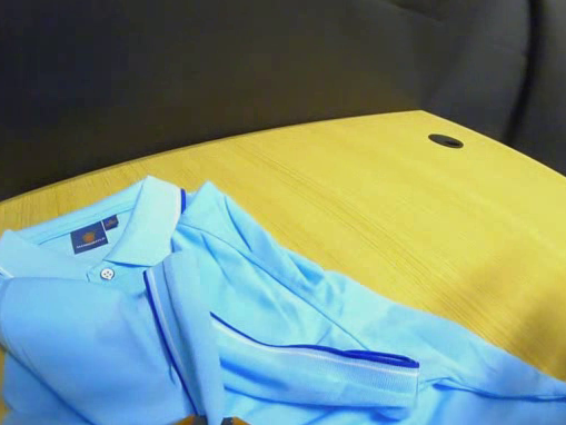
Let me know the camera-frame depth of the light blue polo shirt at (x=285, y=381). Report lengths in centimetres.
approximately 13.6 centimetres

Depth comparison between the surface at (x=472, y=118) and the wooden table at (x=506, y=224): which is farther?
the surface at (x=472, y=118)

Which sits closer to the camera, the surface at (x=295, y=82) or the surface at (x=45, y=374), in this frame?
the surface at (x=45, y=374)

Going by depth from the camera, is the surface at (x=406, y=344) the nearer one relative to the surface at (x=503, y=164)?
yes

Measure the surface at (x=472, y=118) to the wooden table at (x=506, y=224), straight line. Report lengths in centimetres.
approximately 45.1 centimetres

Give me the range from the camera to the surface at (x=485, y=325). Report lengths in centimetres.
approximately 18.9 centimetres

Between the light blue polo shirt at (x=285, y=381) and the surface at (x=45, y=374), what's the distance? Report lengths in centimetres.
approximately 11.6 centimetres

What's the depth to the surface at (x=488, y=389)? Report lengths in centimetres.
approximately 14.1 centimetres

